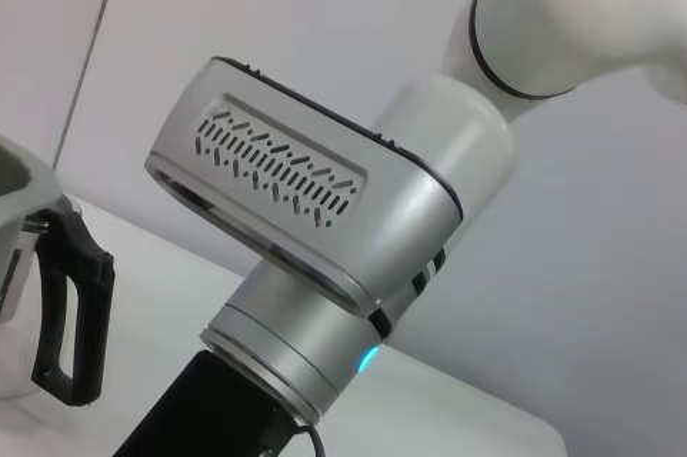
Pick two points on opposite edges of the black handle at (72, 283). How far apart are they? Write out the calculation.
Physical size ~ 11.4 cm
Opposite edges: (72, 404), (73, 209)
Size in the image = sqrt((73 - 72)**2 + (404 - 209)**2) = 195 px
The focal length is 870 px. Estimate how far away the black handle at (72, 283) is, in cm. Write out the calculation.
Distance = focal length * physical size / size in the image = 870 * 11.4 / 195 = 50.9 cm
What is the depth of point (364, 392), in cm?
76.7
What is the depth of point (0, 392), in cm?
52.8
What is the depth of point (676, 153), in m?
0.822
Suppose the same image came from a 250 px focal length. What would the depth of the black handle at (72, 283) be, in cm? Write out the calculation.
Distance = focal length * physical size / size in the image = 250 * 11.4 / 195 = 14.6 cm
